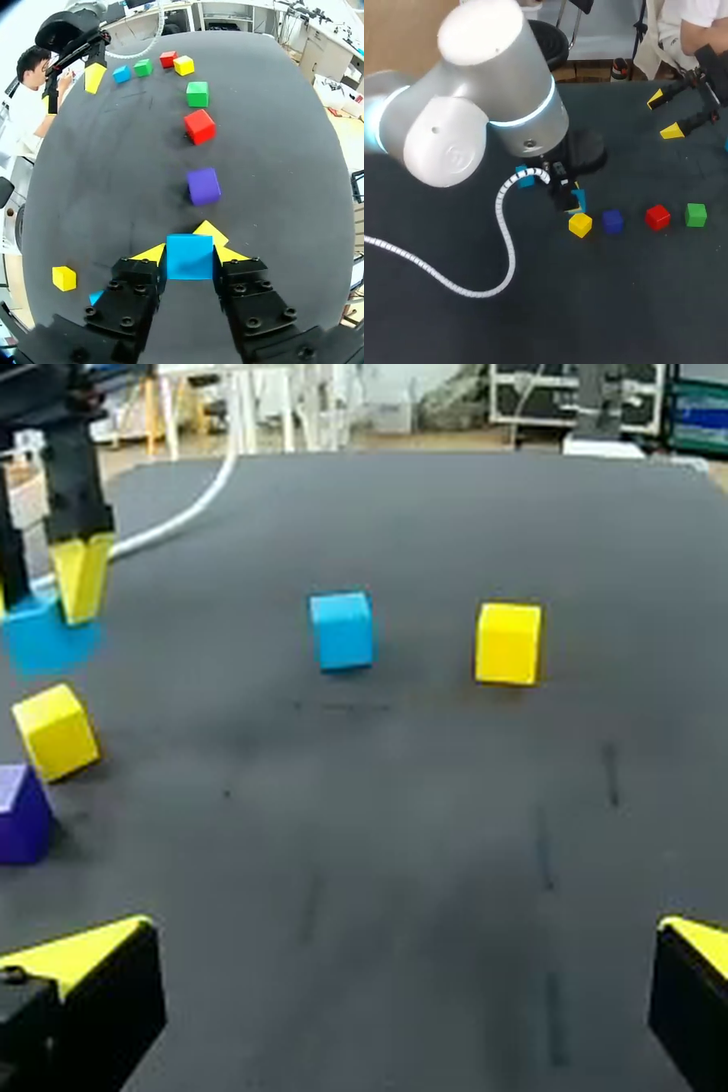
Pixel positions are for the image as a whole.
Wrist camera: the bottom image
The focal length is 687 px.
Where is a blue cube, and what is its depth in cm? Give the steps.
Position in the image: (337, 630)
Edge pixels: (339, 595), (348, 672)
Span in pixels = sqrt((348 - 339)**2 + (672 - 595)**2) = 78 px
Physical span ~ 4.1 cm
Depth = focal length * physical span / span in pixels = 687 * 4.1 / 78 = 36.1 cm
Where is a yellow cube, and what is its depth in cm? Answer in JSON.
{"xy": [512, 643], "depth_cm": 34.0}
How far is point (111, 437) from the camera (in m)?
4.107
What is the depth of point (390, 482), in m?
0.639
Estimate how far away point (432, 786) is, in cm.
28.4
